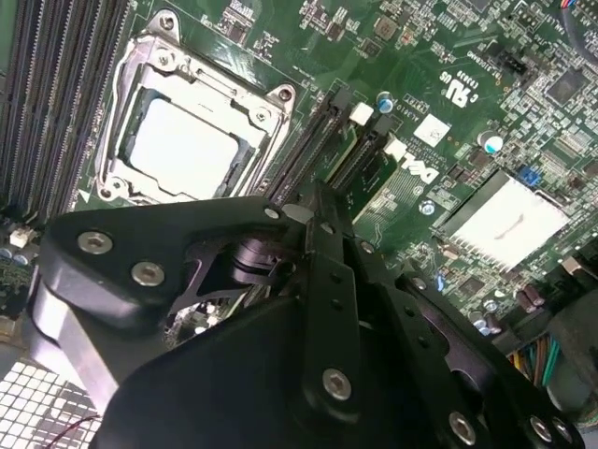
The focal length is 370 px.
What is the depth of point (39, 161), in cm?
18.6
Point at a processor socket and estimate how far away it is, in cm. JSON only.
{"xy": [190, 135], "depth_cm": 16.9}
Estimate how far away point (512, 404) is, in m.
0.08
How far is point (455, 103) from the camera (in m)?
0.17
